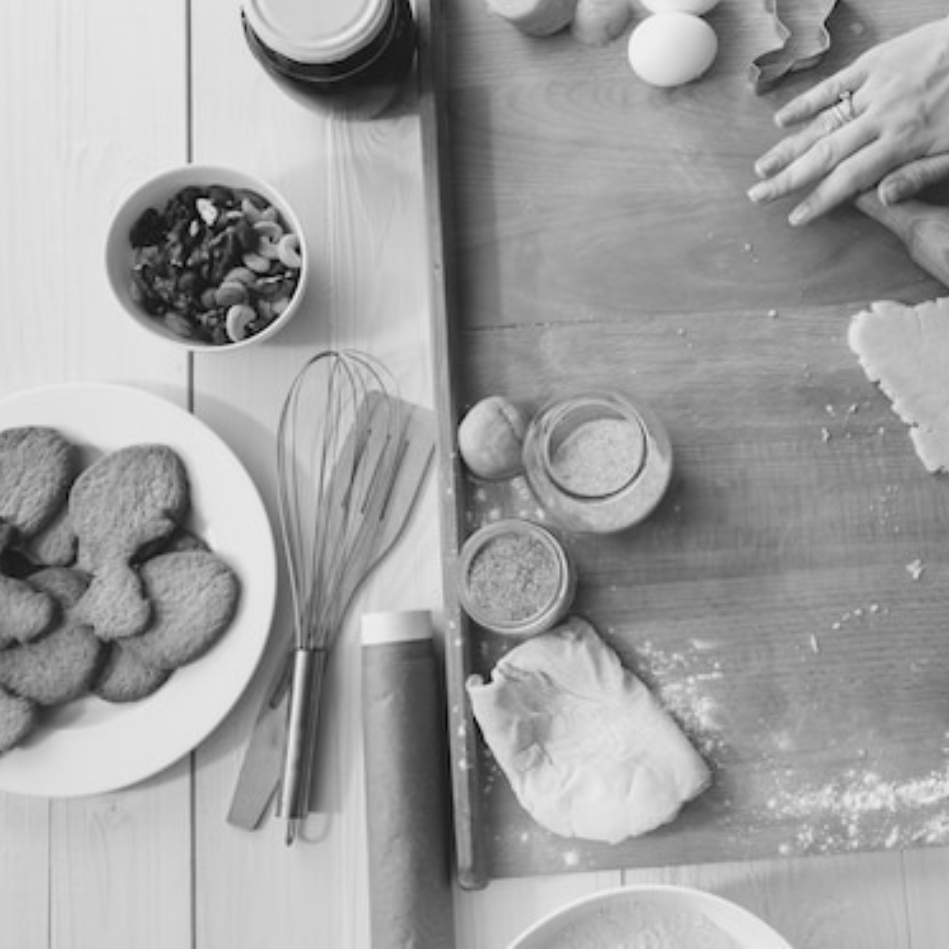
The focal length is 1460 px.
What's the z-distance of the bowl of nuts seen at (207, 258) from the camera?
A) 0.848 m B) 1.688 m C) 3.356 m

A

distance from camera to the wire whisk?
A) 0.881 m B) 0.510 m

A

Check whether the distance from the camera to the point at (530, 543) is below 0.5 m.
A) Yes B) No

B

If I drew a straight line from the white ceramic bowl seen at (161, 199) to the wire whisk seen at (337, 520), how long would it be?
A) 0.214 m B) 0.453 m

A

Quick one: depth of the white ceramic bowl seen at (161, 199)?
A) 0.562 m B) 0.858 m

B

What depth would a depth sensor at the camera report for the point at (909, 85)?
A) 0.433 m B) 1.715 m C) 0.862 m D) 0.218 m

C

